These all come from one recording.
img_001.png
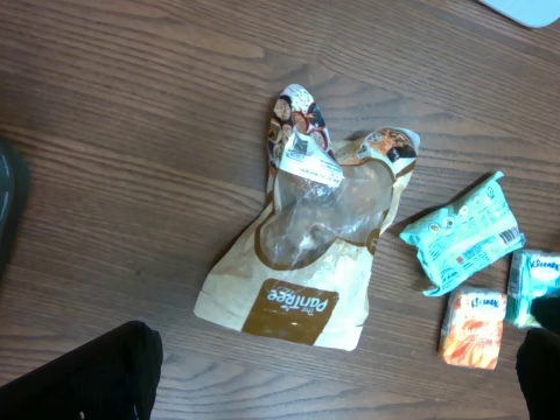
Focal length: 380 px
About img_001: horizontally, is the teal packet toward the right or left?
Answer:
Right
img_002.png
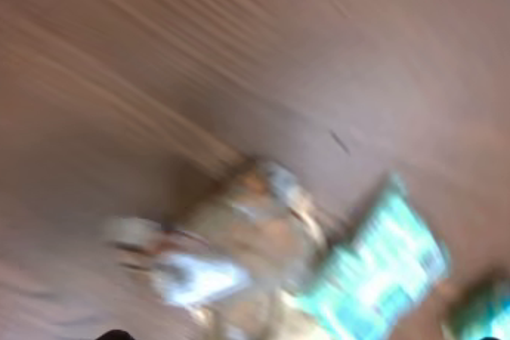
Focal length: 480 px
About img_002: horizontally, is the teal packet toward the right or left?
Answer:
Right
